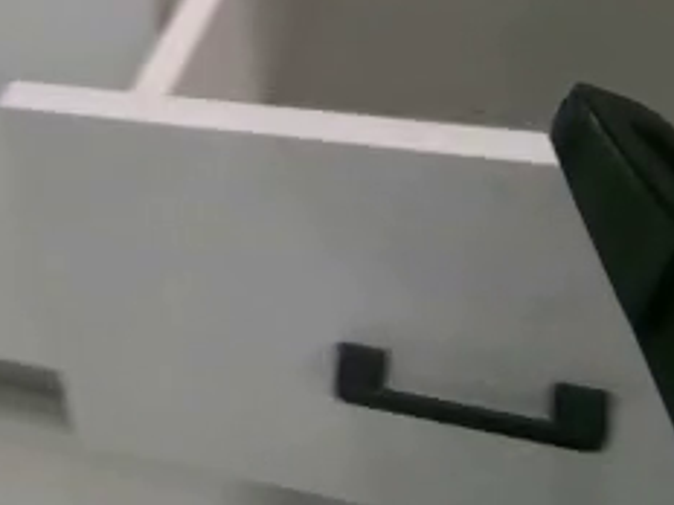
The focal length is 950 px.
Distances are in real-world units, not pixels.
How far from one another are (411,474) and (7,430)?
1.754 feet

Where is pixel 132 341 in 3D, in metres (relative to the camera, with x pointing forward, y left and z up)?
(0.400, 0.087, -0.038)

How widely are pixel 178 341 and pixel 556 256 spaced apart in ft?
0.501

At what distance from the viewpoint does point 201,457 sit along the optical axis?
448 millimetres

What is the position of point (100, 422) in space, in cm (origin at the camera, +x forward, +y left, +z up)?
(44.3, 11.1, -8.1)

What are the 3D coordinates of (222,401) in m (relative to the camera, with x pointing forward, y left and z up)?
(0.418, 0.051, -0.065)

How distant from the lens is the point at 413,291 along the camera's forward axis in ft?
1.162

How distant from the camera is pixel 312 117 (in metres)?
0.321

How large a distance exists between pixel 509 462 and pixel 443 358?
0.215 ft

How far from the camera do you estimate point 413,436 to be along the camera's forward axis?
412 millimetres

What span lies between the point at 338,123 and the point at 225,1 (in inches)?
7.53

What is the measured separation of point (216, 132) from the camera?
0.317m

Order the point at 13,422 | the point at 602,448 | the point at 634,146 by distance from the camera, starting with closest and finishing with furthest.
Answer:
the point at 634,146, the point at 602,448, the point at 13,422

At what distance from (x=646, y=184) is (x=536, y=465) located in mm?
313

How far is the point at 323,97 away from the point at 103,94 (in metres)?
0.262

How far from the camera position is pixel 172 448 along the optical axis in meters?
0.449

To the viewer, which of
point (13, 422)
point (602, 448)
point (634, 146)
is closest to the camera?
point (634, 146)

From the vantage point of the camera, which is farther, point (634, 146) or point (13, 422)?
point (13, 422)

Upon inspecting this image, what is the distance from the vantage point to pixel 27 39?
56.1cm

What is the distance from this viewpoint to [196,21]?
17.85 inches

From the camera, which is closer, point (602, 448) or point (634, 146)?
point (634, 146)

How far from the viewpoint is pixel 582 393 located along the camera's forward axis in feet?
1.218
